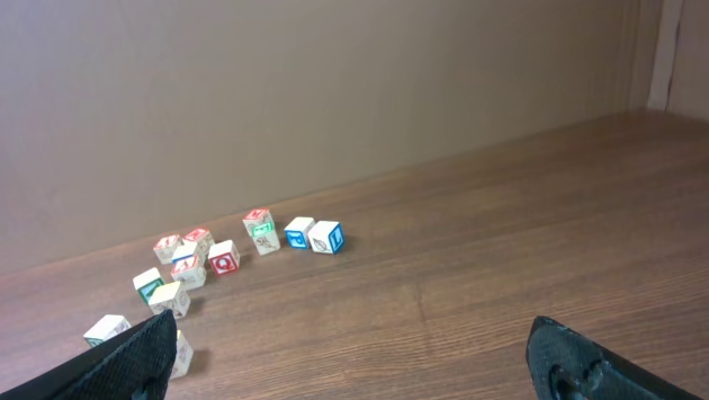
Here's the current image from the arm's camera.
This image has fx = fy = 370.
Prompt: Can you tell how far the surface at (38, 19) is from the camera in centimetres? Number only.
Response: 48.7

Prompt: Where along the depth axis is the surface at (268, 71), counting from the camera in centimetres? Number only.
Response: 54.2

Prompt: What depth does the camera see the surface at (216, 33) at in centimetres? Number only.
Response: 51.4

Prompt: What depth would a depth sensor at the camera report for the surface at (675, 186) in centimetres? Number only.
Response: 41.0

